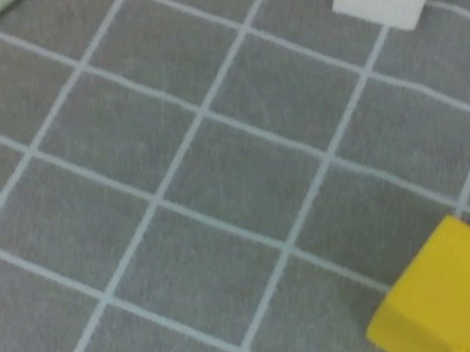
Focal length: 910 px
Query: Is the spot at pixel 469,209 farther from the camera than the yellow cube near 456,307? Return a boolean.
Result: True
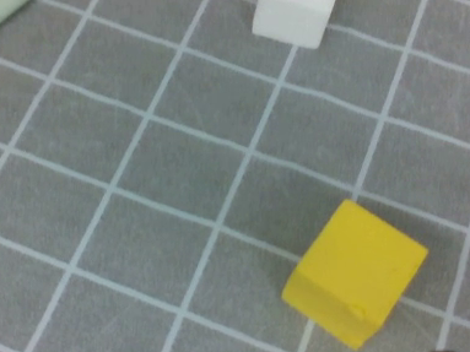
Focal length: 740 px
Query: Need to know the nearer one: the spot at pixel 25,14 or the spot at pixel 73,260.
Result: The spot at pixel 73,260
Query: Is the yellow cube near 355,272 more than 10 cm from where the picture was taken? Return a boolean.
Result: True
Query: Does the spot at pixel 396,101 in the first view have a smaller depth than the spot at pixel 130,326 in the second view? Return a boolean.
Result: False
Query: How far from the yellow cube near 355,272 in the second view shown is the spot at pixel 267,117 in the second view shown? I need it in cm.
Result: Around 9.4 cm
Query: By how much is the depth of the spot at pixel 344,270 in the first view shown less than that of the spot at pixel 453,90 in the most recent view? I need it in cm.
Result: 4.6 cm
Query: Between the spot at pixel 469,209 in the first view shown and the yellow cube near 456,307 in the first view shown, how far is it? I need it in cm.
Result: Around 6.1 cm
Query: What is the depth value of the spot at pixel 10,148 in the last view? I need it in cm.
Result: Around 31.2 cm
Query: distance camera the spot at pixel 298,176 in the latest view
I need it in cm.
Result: Around 31.8 cm
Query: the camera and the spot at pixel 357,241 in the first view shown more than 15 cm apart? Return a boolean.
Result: True
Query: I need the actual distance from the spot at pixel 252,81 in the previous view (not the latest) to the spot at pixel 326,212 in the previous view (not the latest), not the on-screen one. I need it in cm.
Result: Around 5.8 cm
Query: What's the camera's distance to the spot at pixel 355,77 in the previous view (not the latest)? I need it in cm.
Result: Around 33.4 cm
